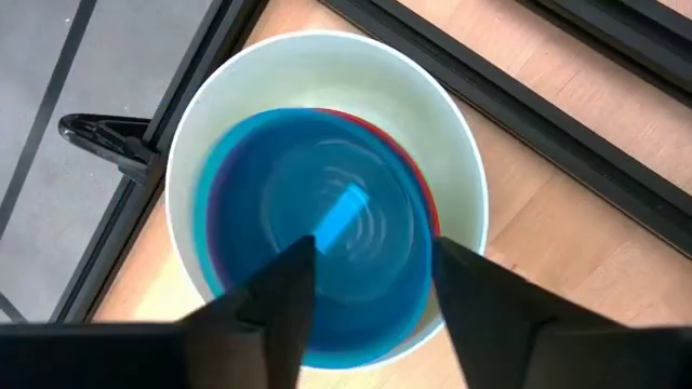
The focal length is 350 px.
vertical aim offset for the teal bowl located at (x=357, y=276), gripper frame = down by 0.053 metres
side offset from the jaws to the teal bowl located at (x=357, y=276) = left by 0.004 metres
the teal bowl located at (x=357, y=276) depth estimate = 0.191 metres
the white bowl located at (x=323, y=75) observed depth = 0.200 metres
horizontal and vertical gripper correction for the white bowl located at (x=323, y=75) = left by 0.023 metres, up by 0.049 metres
